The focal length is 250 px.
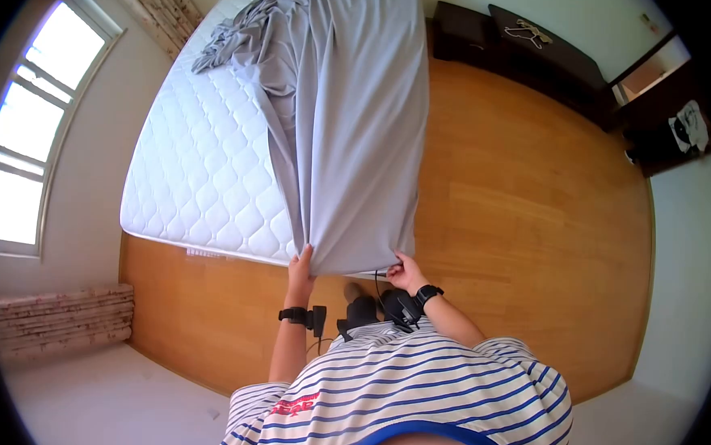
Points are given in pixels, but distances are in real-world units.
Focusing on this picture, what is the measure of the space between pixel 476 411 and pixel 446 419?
3.0 centimetres

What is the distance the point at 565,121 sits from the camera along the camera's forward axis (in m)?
1.342

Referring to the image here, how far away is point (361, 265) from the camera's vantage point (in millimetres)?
615

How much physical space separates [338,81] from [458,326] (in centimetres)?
88.7

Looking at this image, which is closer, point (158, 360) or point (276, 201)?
point (276, 201)

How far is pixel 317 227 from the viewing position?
0.620m

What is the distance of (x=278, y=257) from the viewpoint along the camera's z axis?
843 mm

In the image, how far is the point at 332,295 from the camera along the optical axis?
4.108 ft

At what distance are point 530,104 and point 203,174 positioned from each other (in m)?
2.065

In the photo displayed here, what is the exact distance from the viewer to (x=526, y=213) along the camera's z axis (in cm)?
133.8

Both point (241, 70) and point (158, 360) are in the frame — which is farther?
point (158, 360)

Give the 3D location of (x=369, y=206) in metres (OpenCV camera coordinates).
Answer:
(0.039, -0.044, 0.679)

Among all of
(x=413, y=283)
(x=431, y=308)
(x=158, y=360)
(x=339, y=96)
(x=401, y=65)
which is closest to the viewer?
(x=431, y=308)

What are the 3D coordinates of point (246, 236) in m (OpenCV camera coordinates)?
(-0.400, 0.047, 0.853)

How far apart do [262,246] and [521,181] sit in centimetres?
151.5

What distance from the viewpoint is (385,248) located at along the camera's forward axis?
0.650 meters

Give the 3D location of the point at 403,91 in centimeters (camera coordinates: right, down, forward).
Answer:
(18.3, -50.8, 85.4)

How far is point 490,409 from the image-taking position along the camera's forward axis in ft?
0.485

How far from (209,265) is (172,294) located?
48.5 centimetres

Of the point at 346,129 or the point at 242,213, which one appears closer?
the point at 346,129

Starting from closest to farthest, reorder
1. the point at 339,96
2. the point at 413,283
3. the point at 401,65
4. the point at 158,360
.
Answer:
1. the point at 413,283
2. the point at 339,96
3. the point at 401,65
4. the point at 158,360

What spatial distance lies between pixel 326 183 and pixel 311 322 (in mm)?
364

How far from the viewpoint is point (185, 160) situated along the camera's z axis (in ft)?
2.983
